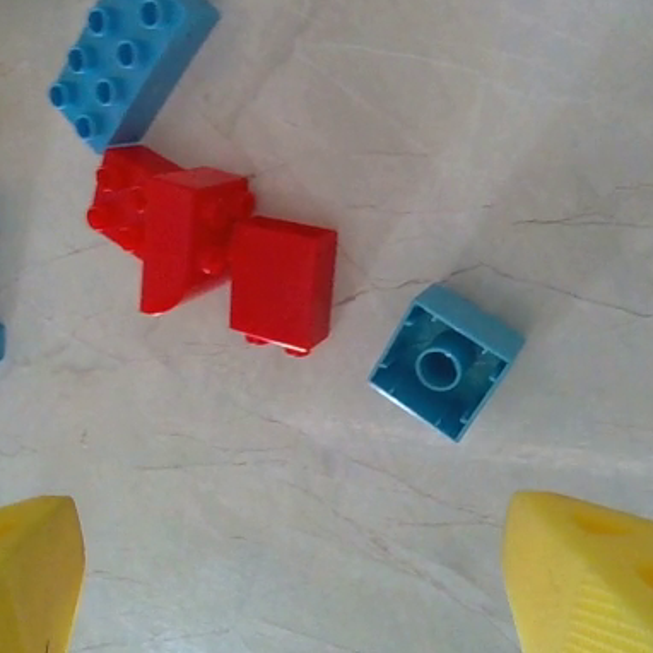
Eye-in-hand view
In the camera image, is it false that the loose red bricks at (211, 248) isn't on the blue brick at (445, 363)'s right?
a: no
b: yes
a
When passing the loose red bricks at (211, 248) over to the blue brick at (445, 363), does the object travel leftward in the photo?
a: yes
b: no
b
If your eyes travel up the frame, which of the blue brick at (445, 363) or the loose red bricks at (211, 248) is the final one they meet?
a: the loose red bricks
b: the blue brick
a
With y measured upward from the image's bottom edge, is the y of the blue brick at (445, 363) greater than the y of the loose red bricks at (211, 248)?
a: no
b: yes
a
